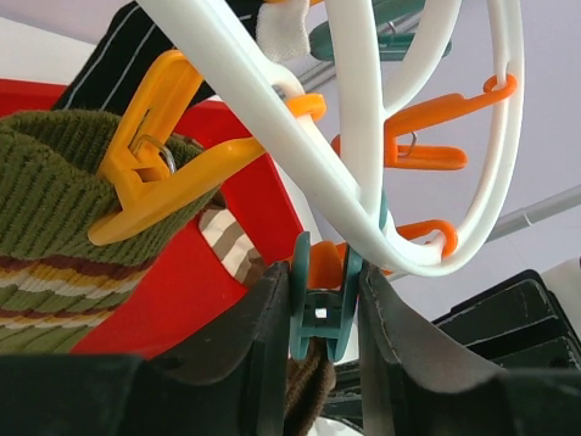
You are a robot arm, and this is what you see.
<question>How far is the spot at (x=568, y=116) beyond the spot at (x=29, y=197) as seen from the camera?
(1) 100.1 cm (2) 26.8 cm (3) 51.8 cm (4) 13.9 cm</question>
<answer>(3) 51.8 cm</answer>
<question>Nearer to camera: the olive striped sock at (x=34, y=189), or the spot at (x=491, y=339)?
(1) the olive striped sock at (x=34, y=189) (2) the spot at (x=491, y=339)</question>
<answer>(1) the olive striped sock at (x=34, y=189)</answer>
<question>Which is nearer to us in this shot, the spot at (x=239, y=239) or the spot at (x=191, y=3)?
(1) the spot at (x=239, y=239) (2) the spot at (x=191, y=3)</question>
<answer>(2) the spot at (x=191, y=3)</answer>
